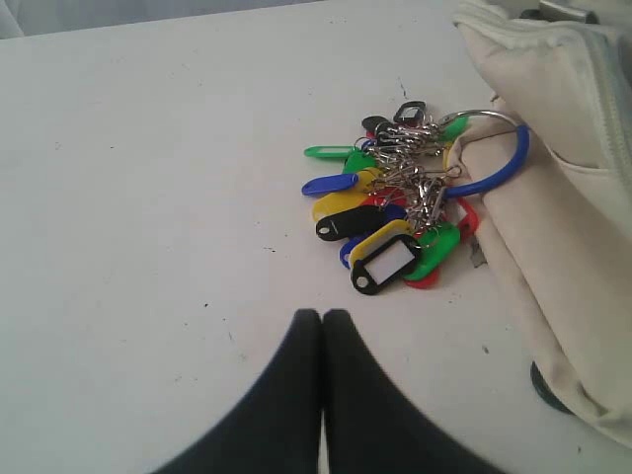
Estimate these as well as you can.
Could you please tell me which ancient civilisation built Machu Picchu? The Inca civilisation.
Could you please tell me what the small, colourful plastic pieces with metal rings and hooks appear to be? They appear to be plastic key tags.
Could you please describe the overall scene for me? A pale, speckled surface fills most of the view, with a pile of colourful tags and metal rings lying towards the upper right. A cream fabric item sits along the right side, and a dark, pointed shape rises from the bottom edge in the foreground.
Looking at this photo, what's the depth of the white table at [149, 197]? Approx. 38.8 centimeters.
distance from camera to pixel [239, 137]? Approx. 43.8 centimeters.
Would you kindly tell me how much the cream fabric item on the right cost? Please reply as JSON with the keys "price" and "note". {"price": null, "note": "I'm afraid the price can't be told from the photo."}
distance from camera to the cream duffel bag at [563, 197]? Approx. 28.5 centimeters.
